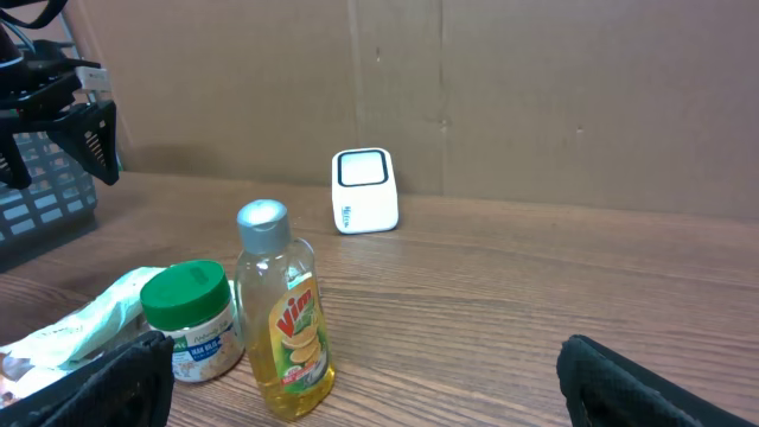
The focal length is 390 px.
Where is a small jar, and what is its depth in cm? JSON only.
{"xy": [185, 295], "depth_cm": 29.9}
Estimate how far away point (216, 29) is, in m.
0.691
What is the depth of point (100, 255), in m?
0.543
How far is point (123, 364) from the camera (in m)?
0.076
